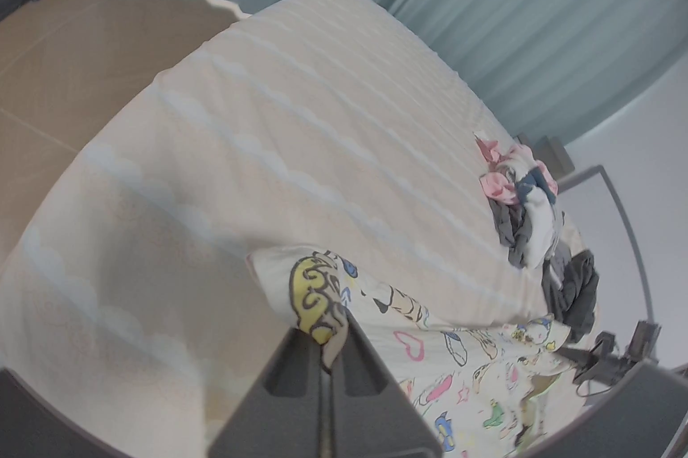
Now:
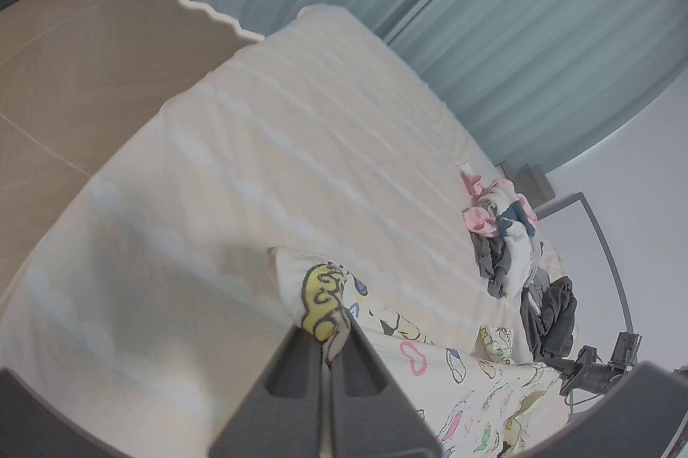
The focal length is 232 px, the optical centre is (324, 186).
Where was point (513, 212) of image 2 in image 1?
[532, 178]
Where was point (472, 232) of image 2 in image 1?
[490, 198]
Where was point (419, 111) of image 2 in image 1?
[429, 78]
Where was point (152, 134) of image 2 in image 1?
[147, 97]
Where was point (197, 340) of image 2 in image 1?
[186, 296]
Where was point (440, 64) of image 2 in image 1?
[449, 33]
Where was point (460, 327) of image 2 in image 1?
[481, 296]
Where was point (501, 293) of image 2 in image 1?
[523, 263]
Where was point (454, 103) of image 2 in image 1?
[466, 73]
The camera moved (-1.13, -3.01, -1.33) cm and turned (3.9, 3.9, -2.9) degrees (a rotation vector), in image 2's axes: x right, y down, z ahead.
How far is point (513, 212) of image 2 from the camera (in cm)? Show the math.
Match in image 1: (532, 178)
Lens distortion: too large to triangulate
Depth by eye ≈ 48.3 cm
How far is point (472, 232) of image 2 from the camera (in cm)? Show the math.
Match in image 1: (490, 198)
Lens distortion: too large to triangulate
Depth by eye ≈ 44.9 cm
